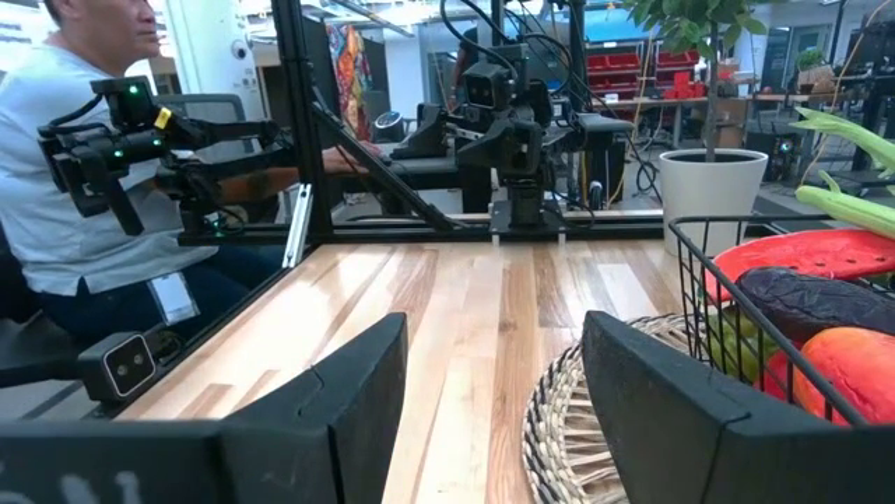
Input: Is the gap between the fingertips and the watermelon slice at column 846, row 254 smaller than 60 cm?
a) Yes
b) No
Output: a
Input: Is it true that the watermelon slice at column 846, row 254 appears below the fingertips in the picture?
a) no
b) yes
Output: a
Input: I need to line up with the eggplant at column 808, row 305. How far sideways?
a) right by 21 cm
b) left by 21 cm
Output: a
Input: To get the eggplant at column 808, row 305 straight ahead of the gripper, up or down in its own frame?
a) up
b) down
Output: b
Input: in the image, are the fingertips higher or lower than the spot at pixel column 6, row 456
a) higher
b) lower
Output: a
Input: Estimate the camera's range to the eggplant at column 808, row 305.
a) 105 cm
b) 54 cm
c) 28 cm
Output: c
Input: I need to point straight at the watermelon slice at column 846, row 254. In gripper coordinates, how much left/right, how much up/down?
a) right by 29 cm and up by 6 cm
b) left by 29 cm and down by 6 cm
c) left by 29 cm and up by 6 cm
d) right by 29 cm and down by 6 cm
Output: d
